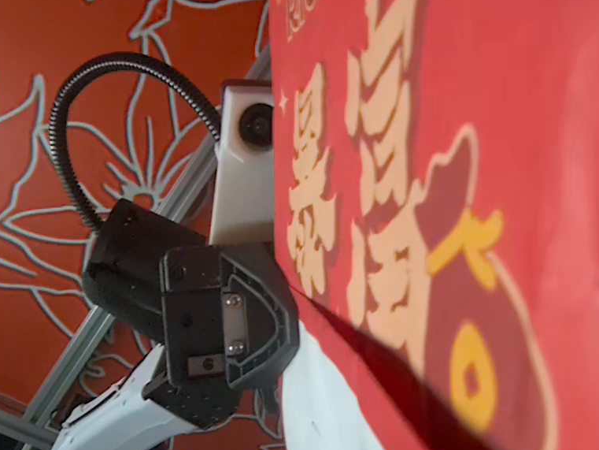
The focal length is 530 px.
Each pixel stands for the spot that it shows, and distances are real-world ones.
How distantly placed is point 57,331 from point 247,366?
1.967 feet

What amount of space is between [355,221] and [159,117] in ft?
2.18

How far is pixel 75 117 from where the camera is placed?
28.42 inches

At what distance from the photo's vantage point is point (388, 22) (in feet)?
0.31

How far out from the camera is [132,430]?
472mm

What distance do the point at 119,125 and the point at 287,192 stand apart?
0.61 m

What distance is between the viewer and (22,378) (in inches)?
30.89

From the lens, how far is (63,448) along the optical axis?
0.51m

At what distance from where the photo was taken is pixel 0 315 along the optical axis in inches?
29.94

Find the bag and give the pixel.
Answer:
[484,145]

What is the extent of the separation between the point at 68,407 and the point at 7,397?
78mm

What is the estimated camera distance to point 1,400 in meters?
0.78

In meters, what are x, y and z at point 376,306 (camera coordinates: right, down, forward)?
(0.016, 0.015, 0.104)

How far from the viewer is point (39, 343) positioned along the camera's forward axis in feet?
2.55

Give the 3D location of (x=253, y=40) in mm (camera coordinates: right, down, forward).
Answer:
(-55, -223, 740)
